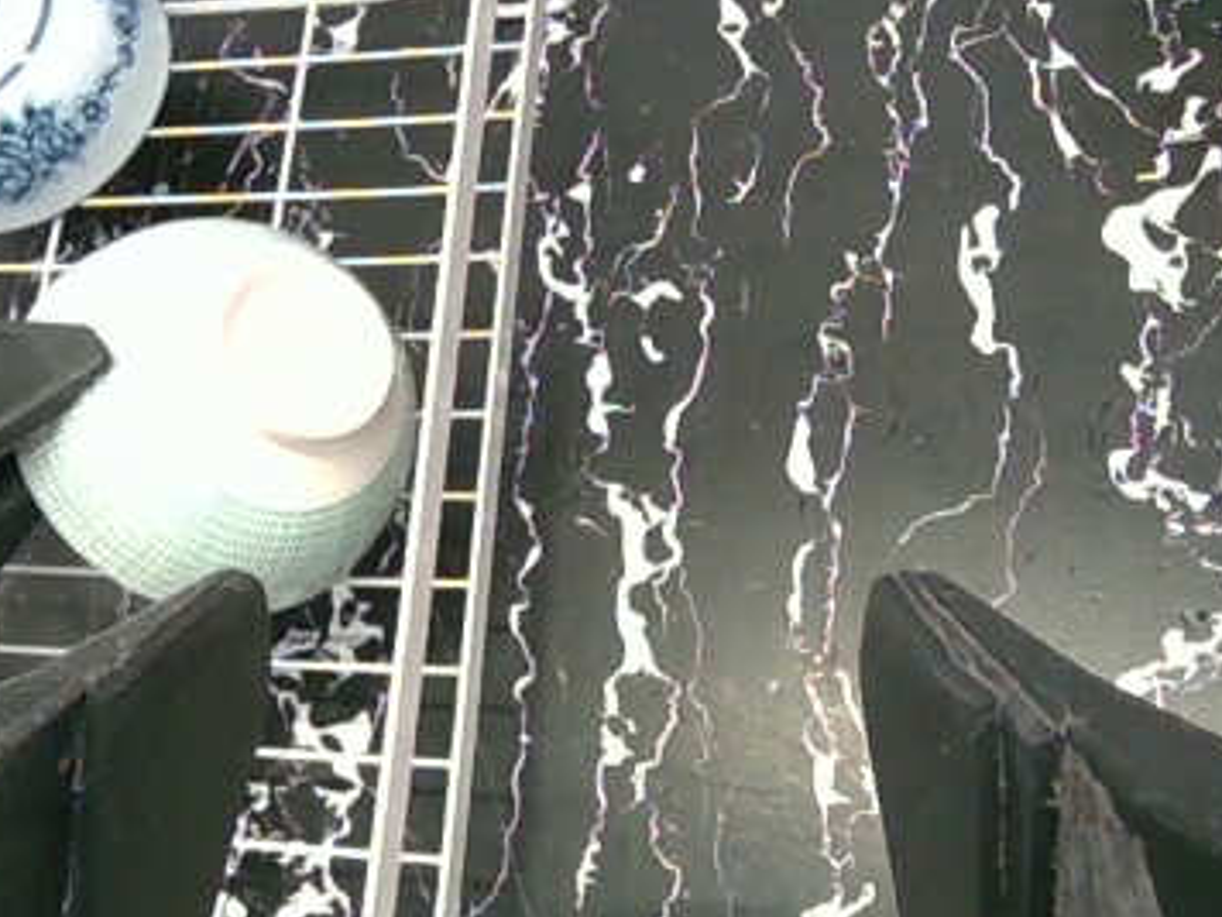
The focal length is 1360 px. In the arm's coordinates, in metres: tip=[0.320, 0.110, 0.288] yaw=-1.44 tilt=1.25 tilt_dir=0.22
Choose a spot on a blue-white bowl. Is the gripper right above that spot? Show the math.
Blue-white bowl: pixel (5, 66)
Where the gripper would land: (816, 816)
Error right in the picture ~ -0.241 m
Error up in the picture ~ 0.232 m
Picture right, in the arm's axes = (cos(yaw), sin(yaw)) = (cos(-1.44), sin(-1.44)) = (0.130, -0.991)
Picture up, in the arm's axes = (-sin(yaw), cos(yaw)) = (0.991, 0.130)
Move = error right * picture right + error up * picture up = -0.241 * (0.130, -0.991) + 0.232 * (0.991, 0.130) = (0.199, 0.269) m
New position = tip + move = (0.320, 0.110) + (0.199, 0.269) = (0.519, 0.379) m
Length of the move = sqrt(0.199**2 + 0.269**2) = 0.335 m
Lined up (within 0.02 m)? 0.335 >= 0.02, so no
